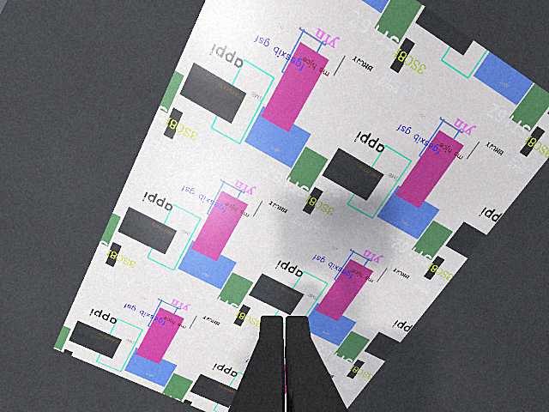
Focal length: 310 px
What planar move lines the claw up with the sheet of paper at column 304, row 192, no forward motion? Use centimeters. Digits only. Count left and down as positive.
Answer:
(-1.3, -3.6)
Left or right: which way must the jaws travel to line up with point column 417, row 154?
Answer:
right
Operator check: point column 129, row 327 left or right of TCP?
Answer:
left
